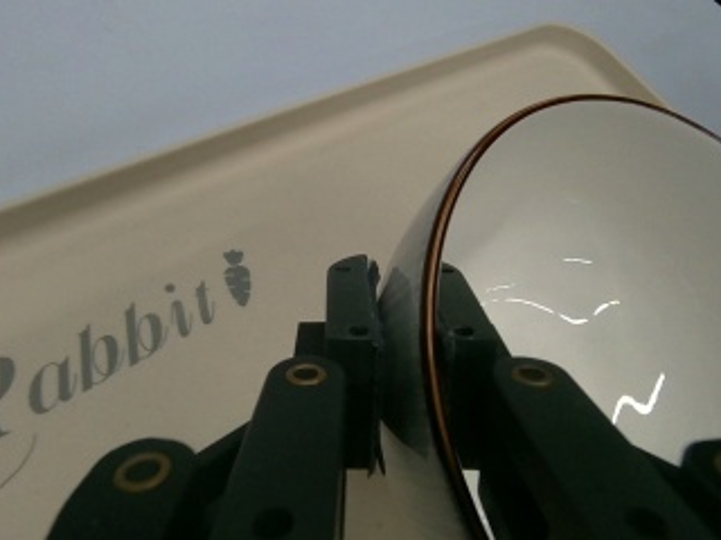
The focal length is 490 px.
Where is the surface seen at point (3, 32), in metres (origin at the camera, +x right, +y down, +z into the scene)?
(-0.134, -0.089, 0.176)

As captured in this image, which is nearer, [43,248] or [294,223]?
[43,248]

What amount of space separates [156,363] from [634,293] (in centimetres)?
13.0

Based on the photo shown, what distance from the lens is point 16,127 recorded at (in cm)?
16.1

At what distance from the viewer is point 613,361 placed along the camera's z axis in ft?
0.428

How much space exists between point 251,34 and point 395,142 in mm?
82

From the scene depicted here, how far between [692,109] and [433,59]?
18.4cm

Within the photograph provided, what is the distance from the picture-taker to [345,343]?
7.0 cm

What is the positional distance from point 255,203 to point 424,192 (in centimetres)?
7.0

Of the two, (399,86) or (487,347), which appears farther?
(399,86)

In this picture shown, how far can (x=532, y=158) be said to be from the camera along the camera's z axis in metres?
0.107

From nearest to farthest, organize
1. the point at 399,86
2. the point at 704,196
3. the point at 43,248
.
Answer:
the point at 704,196 < the point at 43,248 < the point at 399,86

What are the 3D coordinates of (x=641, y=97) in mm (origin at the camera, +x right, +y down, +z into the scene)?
(155, -96, 276)

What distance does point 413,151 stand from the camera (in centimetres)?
21.0

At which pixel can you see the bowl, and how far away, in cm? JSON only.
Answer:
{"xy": [641, 293], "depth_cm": 12.4}

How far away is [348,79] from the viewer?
221 mm

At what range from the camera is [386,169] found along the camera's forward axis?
20.1 centimetres

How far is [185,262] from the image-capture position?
156mm
